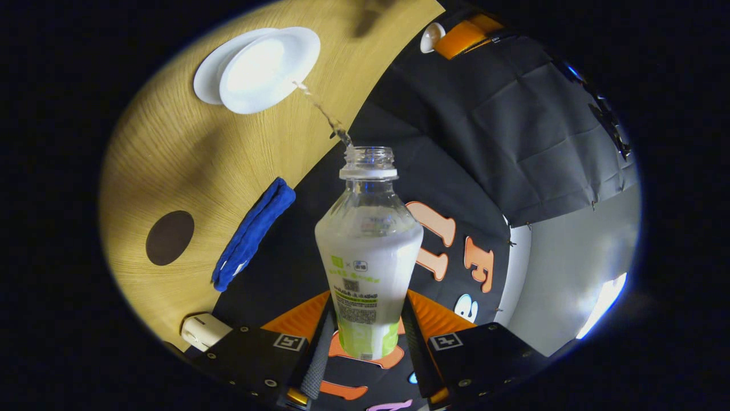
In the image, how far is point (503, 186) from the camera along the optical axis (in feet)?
2.79

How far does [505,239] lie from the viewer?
3.205 ft

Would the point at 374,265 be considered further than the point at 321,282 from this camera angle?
No

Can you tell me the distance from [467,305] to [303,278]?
72.6cm

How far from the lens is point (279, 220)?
1.634 feet

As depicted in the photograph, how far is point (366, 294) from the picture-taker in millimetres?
89

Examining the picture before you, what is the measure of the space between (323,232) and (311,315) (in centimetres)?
6.7

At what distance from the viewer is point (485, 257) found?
0.78 m

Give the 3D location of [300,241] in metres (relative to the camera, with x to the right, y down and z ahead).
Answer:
(-0.189, 0.101, 0.494)

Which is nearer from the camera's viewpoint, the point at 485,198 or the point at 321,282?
the point at 321,282

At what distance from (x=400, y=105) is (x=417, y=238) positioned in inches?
33.16

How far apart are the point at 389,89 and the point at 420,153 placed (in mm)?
371

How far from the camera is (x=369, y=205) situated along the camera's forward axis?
0.294 feet

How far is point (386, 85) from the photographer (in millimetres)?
638

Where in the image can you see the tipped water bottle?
(369, 251)

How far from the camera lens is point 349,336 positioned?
4.41 inches

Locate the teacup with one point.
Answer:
(268, 68)

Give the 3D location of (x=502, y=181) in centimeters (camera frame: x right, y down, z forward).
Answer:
(78.3, -18.5, 82.7)

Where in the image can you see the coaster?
[170, 238]

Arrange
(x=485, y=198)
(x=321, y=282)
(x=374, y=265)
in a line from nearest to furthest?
(x=374, y=265)
(x=321, y=282)
(x=485, y=198)
